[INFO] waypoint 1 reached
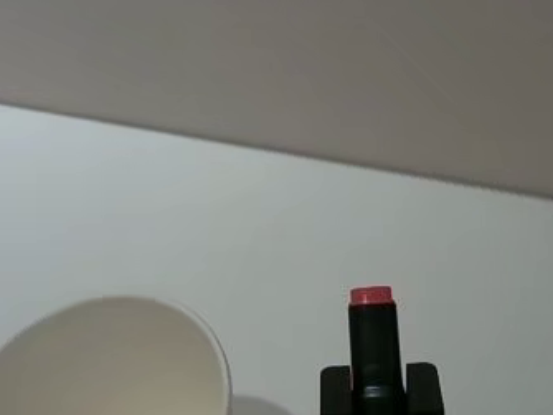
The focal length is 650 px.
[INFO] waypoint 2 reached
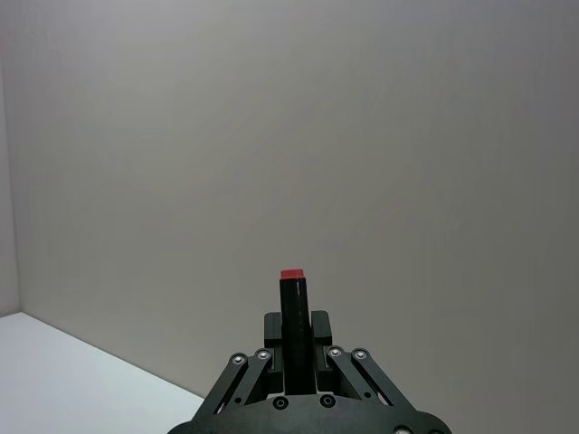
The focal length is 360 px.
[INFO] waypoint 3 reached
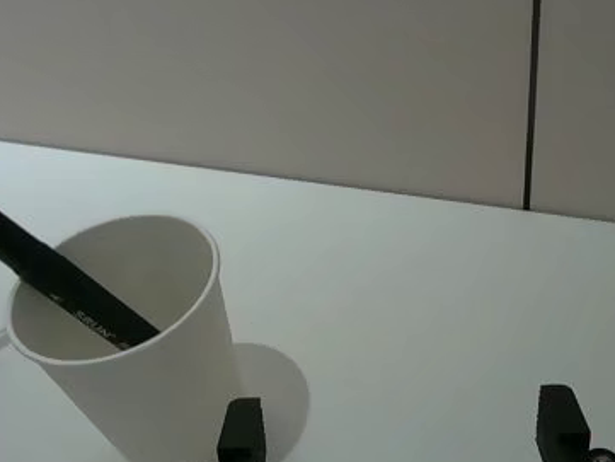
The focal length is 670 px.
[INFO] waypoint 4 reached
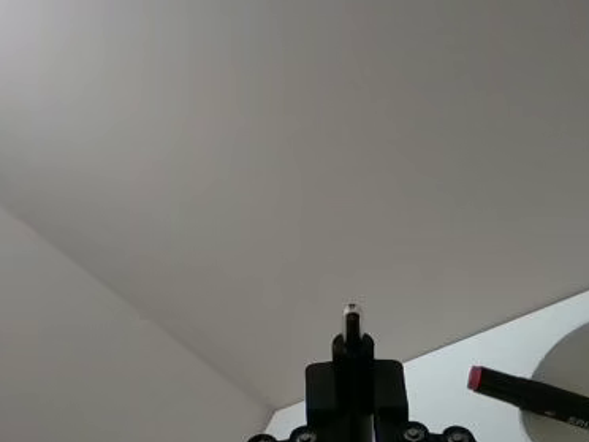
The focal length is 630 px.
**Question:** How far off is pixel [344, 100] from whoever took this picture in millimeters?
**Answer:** 554mm

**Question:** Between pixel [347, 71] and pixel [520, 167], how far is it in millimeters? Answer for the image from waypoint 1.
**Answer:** 118mm

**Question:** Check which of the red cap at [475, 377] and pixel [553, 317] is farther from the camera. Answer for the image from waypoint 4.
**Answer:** pixel [553, 317]

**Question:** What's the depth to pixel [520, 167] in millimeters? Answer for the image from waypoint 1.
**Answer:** 373mm

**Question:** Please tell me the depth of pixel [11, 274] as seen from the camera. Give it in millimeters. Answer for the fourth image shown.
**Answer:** 933mm

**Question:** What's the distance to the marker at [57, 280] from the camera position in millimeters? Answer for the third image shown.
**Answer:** 301mm

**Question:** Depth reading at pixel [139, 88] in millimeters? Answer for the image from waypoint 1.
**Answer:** 442mm

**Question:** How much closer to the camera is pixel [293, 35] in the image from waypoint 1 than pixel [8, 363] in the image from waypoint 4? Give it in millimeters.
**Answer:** 529mm

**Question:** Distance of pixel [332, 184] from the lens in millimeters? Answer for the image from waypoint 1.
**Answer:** 414mm

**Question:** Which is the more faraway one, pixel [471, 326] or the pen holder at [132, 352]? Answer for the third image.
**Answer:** pixel [471, 326]

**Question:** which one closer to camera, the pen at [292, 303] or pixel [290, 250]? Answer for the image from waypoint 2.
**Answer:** the pen at [292, 303]

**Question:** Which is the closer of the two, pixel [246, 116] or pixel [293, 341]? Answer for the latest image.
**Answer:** pixel [246, 116]

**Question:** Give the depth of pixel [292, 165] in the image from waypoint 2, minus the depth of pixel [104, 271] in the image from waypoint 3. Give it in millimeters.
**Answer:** 64mm

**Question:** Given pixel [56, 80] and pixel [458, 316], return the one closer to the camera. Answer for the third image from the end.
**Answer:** pixel [458, 316]

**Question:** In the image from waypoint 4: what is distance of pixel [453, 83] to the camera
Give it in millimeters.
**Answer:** 489mm

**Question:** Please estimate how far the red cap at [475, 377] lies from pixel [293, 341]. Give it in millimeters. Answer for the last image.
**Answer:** 549mm

